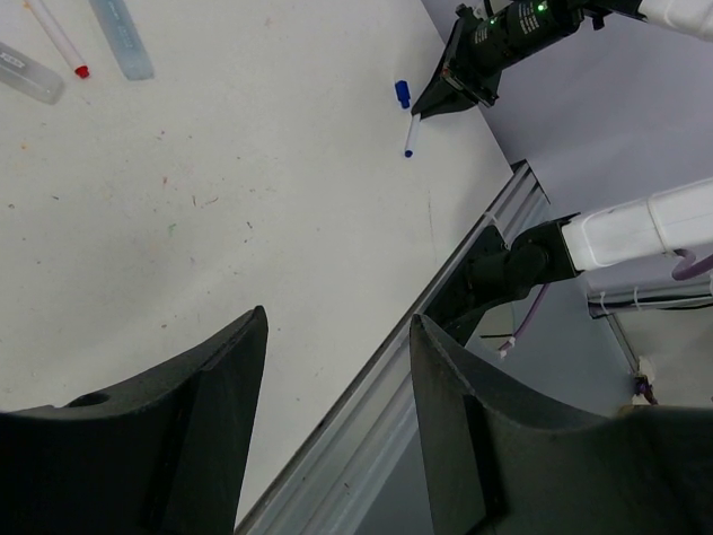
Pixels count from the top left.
1. Could you estimate how far the point at 632,274 is from the camera? A rough figure will do. Spell it out.
Seven hundred sixty millimetres.
2. How far does the point at 411,389 lie from the point of view of this shot? A rough figure will do. Spell it out.
Four hundred eighty-seven millimetres.
3. how far away is the point at 149,129 from the camera in this shot
A rough figure will do. Spell it out.
Three hundred fifty-seven millimetres.
4. Would you say the point at 613,305 lies more than 1700 millimetres from where the camera is?
No.
5. I'd like the distance from the camera to the point at 19,99. A rough figure will do. Spell it out.
Three hundred three millimetres.
6. depth of the point at 474,78
A rough figure will do. Spell it out.
Five hundred eight millimetres.
